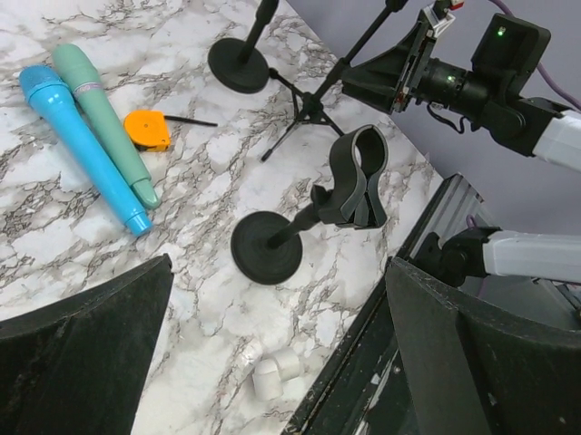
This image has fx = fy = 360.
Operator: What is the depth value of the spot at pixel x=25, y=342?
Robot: 6.9 centimeters.
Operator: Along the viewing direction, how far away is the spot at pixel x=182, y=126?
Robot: Roughly 53.0 centimeters.
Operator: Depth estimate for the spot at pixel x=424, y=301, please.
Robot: 10.6 centimeters, roughly.
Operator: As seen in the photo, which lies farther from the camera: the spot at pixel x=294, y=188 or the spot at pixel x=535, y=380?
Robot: That's the spot at pixel x=294, y=188.
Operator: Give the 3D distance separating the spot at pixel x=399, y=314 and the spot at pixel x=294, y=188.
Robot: It's about 46.9 centimeters.
